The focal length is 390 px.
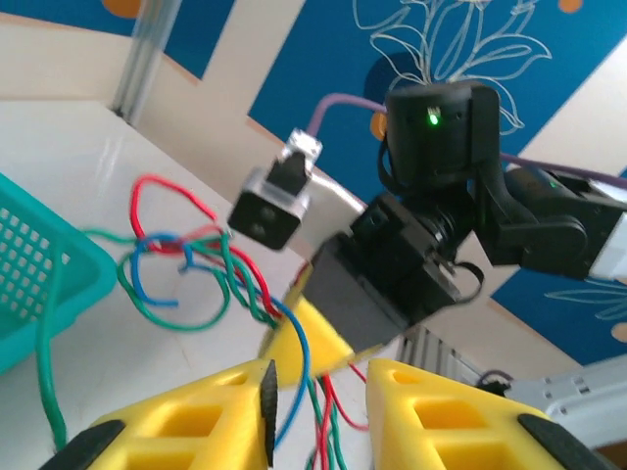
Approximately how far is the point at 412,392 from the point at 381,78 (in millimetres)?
615

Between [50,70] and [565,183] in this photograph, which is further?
[50,70]

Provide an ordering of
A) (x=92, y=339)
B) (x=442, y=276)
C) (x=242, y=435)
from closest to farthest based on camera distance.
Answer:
1. (x=242, y=435)
2. (x=442, y=276)
3. (x=92, y=339)

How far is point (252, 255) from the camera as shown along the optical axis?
604 mm

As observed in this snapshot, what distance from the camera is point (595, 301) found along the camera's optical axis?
0.604 metres

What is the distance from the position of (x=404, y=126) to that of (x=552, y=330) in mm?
574

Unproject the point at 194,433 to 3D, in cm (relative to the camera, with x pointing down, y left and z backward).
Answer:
(3.7, 2.3, -7.2)

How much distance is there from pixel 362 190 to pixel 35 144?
19.57 inches

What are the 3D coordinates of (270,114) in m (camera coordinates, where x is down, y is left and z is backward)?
(-0.217, 0.078, -0.692)

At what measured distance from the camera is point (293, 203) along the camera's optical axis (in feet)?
0.741

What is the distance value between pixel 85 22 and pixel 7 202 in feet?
1.435

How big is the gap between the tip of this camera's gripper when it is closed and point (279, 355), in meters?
0.083

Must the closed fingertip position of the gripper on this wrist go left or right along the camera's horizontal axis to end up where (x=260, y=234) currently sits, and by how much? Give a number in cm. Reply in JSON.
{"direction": "left", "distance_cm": 3.5}

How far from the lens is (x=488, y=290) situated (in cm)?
65.8

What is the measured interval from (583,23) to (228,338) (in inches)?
24.18

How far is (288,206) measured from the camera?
0.733ft

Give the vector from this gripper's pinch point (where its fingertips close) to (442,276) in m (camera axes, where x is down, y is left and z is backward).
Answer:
(-0.014, -0.063, -0.099)

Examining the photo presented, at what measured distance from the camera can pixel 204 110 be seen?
2.406 ft

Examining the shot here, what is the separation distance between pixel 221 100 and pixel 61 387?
550mm

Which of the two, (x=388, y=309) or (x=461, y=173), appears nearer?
(x=388, y=309)

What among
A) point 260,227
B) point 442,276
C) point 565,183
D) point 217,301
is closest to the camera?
point 442,276

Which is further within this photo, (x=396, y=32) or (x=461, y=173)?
(x=396, y=32)

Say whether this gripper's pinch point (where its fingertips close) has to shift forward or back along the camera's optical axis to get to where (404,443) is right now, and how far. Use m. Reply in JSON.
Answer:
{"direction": "back", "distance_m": 0.035}

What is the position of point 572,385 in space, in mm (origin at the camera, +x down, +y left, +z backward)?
(141, -242, -357)

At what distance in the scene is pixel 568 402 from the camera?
345 mm

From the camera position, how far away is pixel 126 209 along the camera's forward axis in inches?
20.82

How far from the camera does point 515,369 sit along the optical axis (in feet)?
2.251
